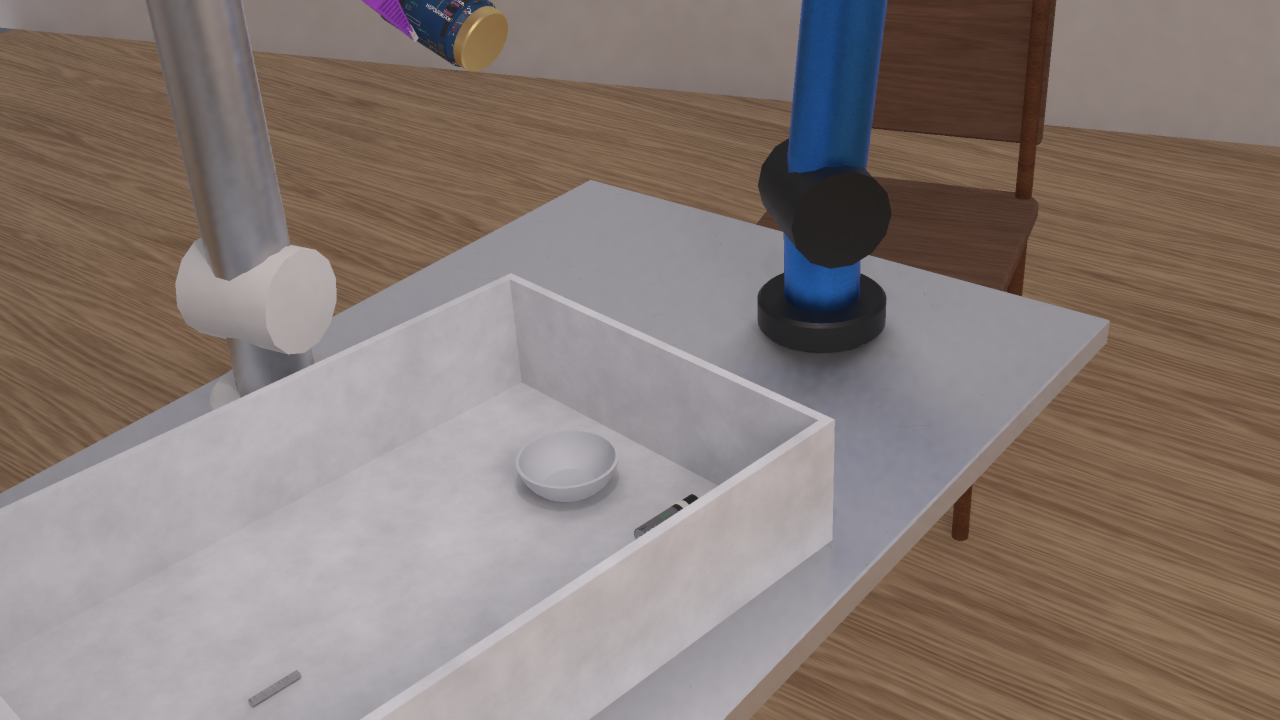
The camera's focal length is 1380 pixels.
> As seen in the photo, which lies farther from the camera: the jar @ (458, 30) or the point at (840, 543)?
The jar @ (458, 30).
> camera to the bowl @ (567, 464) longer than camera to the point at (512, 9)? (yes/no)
No.
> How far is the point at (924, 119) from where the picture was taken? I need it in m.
2.40 meters.
